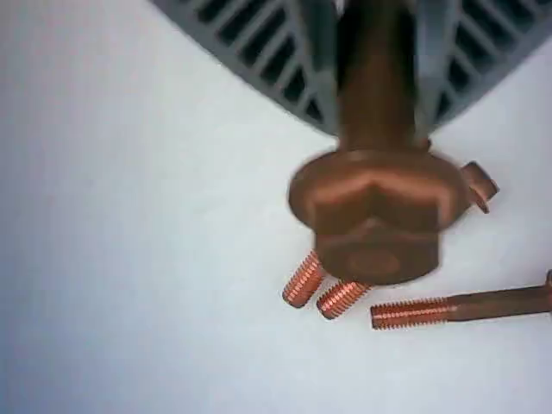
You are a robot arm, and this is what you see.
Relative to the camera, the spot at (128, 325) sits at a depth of 0.294 metres.
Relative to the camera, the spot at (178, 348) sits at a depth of 0.287 metres.
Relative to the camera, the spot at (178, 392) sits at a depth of 0.280 metres.
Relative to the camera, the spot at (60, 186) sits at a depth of 0.325 metres.
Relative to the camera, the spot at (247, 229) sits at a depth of 0.300 metres.
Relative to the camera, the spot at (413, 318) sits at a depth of 0.257 metres.
